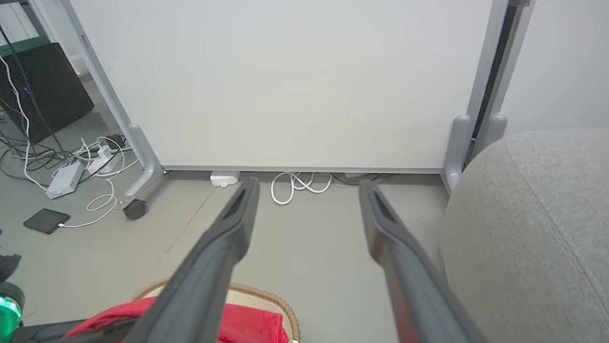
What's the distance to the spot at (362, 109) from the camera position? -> 64 cm.
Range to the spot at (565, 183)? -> 24 cm.
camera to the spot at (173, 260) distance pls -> 66 cm.
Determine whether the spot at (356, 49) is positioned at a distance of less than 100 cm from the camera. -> Yes.
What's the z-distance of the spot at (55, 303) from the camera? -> 60 cm.
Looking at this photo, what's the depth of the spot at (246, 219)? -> 9 cm.
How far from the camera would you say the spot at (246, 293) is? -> 41 cm.
